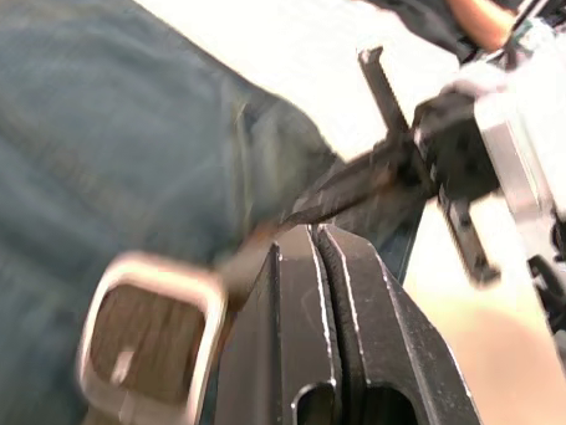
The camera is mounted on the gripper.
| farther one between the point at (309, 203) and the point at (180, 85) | the point at (180, 85) |
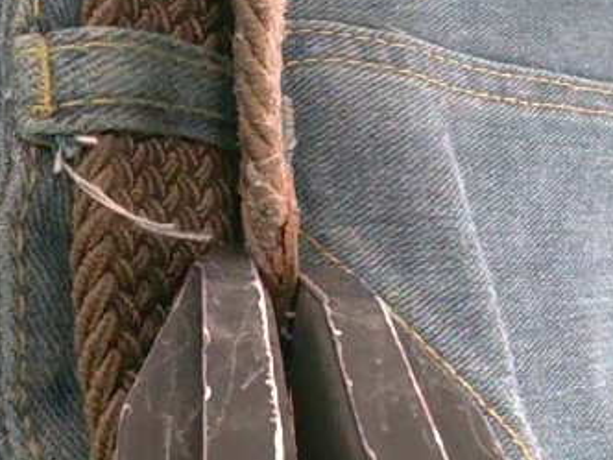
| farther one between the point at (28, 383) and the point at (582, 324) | the point at (582, 324) |
